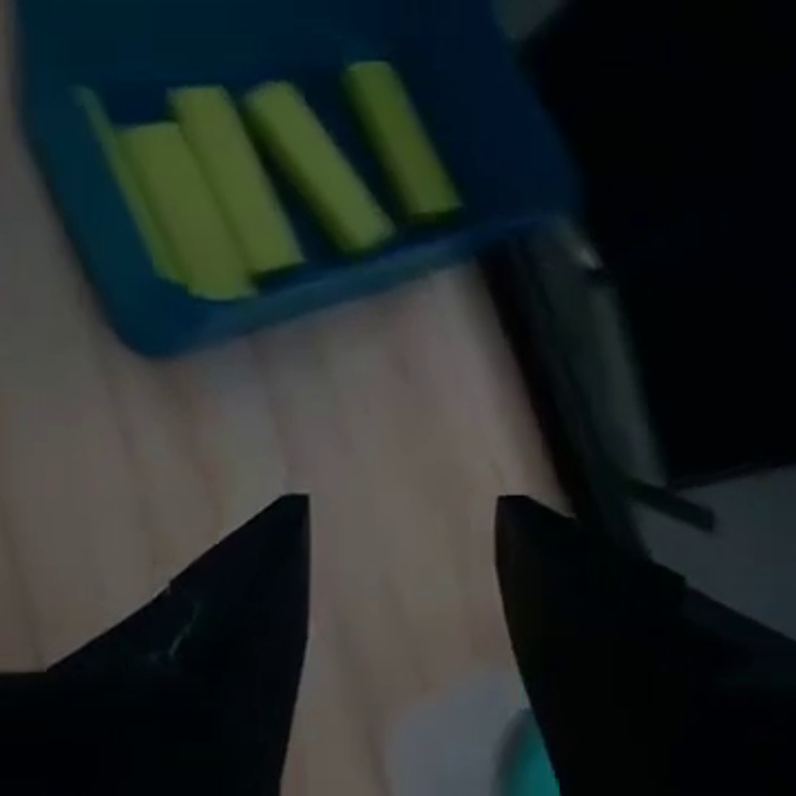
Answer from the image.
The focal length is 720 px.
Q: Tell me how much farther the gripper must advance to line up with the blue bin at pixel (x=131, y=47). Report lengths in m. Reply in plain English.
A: The axial distance from the jaws to the blue bin at pixel (x=131, y=47) is 0.181 meters.
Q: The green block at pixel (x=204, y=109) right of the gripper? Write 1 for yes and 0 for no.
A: 0
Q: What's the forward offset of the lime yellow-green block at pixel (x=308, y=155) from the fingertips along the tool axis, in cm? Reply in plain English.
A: The approach depth from the fingertips to the lime yellow-green block at pixel (x=308, y=155) is about 20.7 centimeters.
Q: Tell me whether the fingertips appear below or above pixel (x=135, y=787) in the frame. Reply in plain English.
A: In the frame, the fingertips are above pixel (x=135, y=787).
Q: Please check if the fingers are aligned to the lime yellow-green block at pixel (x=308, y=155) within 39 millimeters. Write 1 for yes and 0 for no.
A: 0
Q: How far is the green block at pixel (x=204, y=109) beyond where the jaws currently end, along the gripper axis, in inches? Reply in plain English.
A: The forward offset of the green block at pixel (x=204, y=109) from the gripper's fingertips along the approach axis is 7.6 inches.
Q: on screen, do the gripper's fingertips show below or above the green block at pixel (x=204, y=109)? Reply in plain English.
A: The gripper's fingertips appear below the green block at pixel (x=204, y=109) in the camera image.
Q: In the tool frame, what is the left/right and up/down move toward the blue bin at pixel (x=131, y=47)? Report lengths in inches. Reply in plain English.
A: The sideways and vertical offset from the gripper's axis to the blue bin at pixel (x=131, y=47) is 3.2 inches to the left and 3.3 inches up.
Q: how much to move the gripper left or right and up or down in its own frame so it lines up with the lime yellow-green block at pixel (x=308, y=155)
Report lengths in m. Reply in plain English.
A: In the gripper frame, pointing the fingers straight at the lime yellow-green block at pixel (x=308, y=155) calls for a shift of 0.022 meters to the left and 0.047 meters up.
